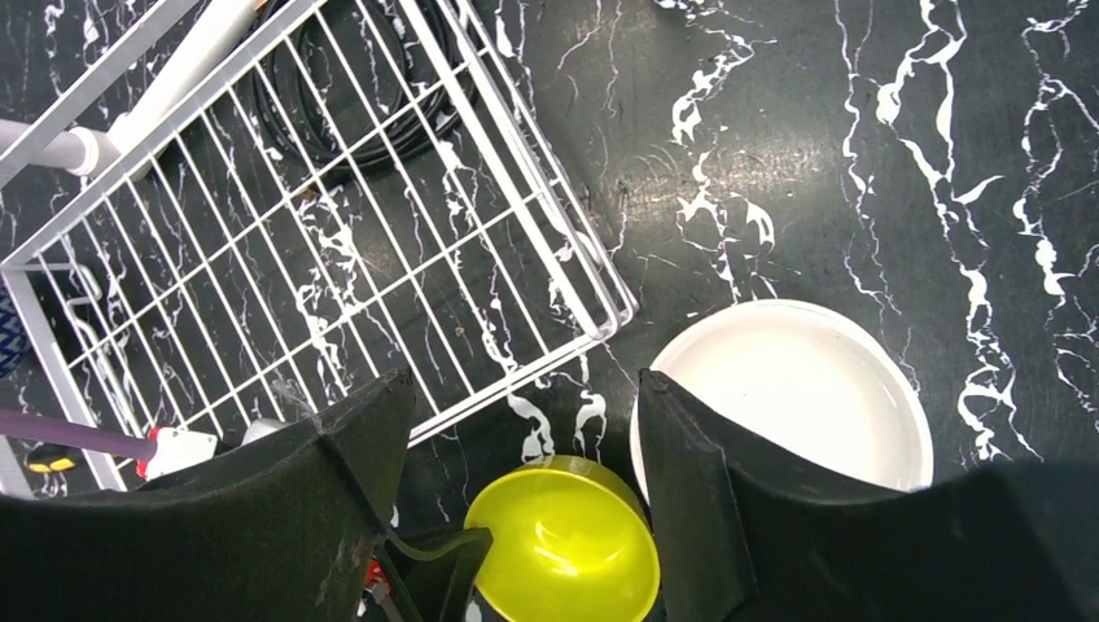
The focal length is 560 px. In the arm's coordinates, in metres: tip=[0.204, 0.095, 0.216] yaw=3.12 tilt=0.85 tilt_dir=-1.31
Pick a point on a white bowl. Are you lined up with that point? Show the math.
White bowl: at (802, 372)
Going straight down, the gripper lands at: (634, 323)
Offset right in the picture: about 0.088 m
Offset up in the picture: about -0.016 m
Picture right, in the arm's axes = (cos(yaw), sin(yaw)) = (cos(3.12), sin(3.12)) = (-1.000, 0.022)
Picture up, in the arm's axes = (-sin(yaw), cos(yaw)) = (-0.022, -1.000)
Move = offset right * picture right + offset up * picture up = 0.088 * (-1.000, 0.022) + (-0.016) * (-0.022, -1.000) = (-0.088, 0.018) m
Target = tip + move = (0.204, 0.095) + (-0.088, 0.018) = (0.116, 0.113) m
Length of the move = sqrt((-0.088)^2 + 0.018^2) = 0.090 m
Lined up (within 0.02 m)? 0.090 >= 0.02, so no
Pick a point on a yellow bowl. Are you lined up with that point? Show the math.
Yellow bowl: at (570, 569)
Going straight down, the gripper lands at: (634, 323)
Offset right in the picture: about -0.038 m
Offset up in the picture: about -0.157 m
Picture right, in the arm's axes = (cos(yaw), sin(yaw)) = (cos(3.12), sin(3.12)) = (-1.000, 0.022)
Picture up, in the arm's axes = (-sin(yaw), cos(yaw)) = (-0.022, -1.000)
Move = offset right * picture right + offset up * picture up = -0.038 * (-1.000, 0.022) + (-0.157) * (-0.022, -1.000) = (0.041, 0.156) m
Target = tip + move = (0.204, 0.095) + (0.041, 0.156) = (0.245, 0.251) m
Length of the move = sqrt(0.041^2 + 0.156^2) = 0.161 m
Lined up (within 0.02 m)? 0.161 >= 0.02, so no
